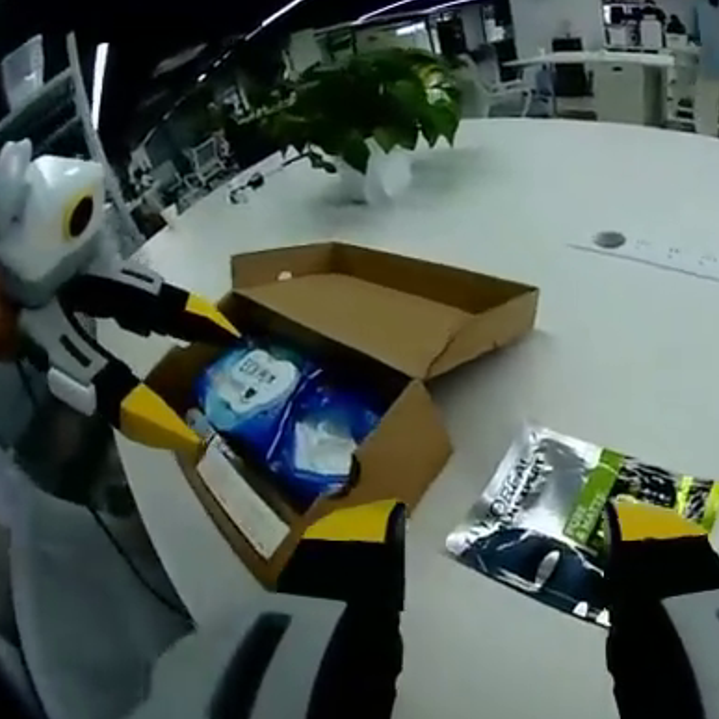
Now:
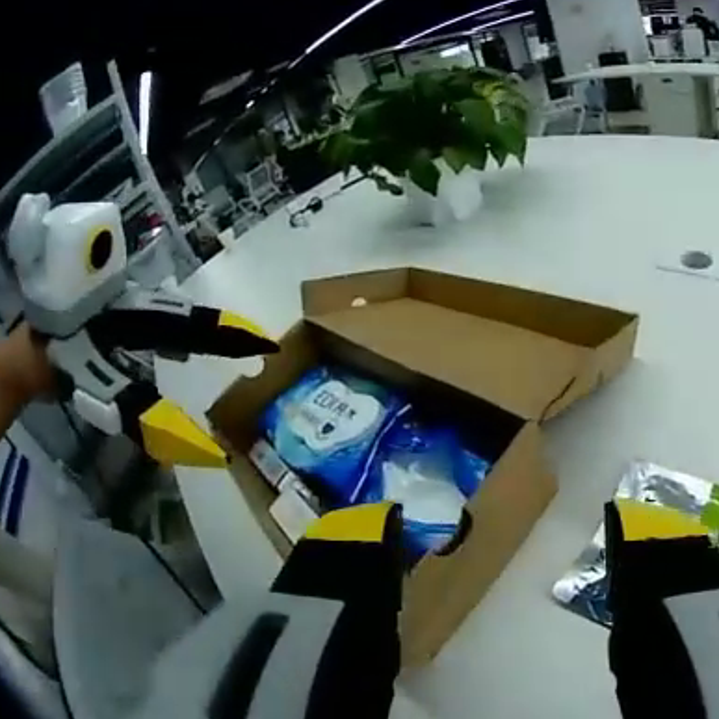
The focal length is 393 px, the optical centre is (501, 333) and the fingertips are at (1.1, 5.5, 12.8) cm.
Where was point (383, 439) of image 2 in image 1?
[296, 400]
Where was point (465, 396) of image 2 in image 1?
[367, 359]
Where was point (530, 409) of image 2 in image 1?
[417, 368]
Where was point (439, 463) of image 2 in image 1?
[343, 422]
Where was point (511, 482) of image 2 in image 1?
[402, 436]
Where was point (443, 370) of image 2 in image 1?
[349, 336]
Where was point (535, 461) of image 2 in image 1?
[428, 420]
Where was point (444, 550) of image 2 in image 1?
[336, 495]
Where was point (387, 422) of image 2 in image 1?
[300, 385]
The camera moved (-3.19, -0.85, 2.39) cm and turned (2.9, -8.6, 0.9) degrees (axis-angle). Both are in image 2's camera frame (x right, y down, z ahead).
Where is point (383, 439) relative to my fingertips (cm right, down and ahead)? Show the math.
Same point in image 1: (296, 400)
Lens distortion: too large to triangulate
Depth by eye ≈ 28.1 cm
Right of the camera ≈ -9.0 cm
Down from the camera ≈ 8.1 cm
Offset = (right, down, depth) - fingertips = (-9.0, 8.1, 28.1) - (1.1, 5.5, 12.8) = (-10.1, 2.6, 15.3) cm
Between the fingers? no
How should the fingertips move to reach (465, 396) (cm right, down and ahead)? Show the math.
Same point in image 1: (367, 359)
Lens distortion: too large to triangulate
Depth by eye ≈ 24.5 cm
Right of the camera = (x - centre x) · depth / focal length = (465 - 501) · 24.5 / 393 = -2.2 cm
Down from the camera = (y - centre y) · depth / focal length = (396 - 333) · 24.5 / 393 = 3.9 cm
Offset = (right, down, depth) - fingertips = (-2.2, 3.9, 24.5) - (1.1, 5.5, 12.8) = (-3.3, -1.6, 11.7) cm
Between the fingers? no
